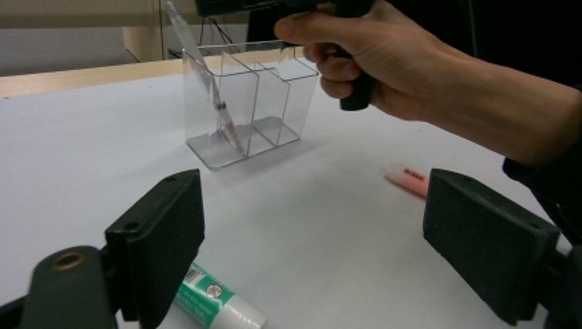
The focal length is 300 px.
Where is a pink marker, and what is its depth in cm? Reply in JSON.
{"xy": [401, 174], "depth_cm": 32.9}
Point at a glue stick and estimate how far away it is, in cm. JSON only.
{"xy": [206, 299], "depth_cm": 17.4}
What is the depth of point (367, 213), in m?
0.291
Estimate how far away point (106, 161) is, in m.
0.276
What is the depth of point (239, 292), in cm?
20.5
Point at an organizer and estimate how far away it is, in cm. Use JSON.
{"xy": [265, 81], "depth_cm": 26.7}
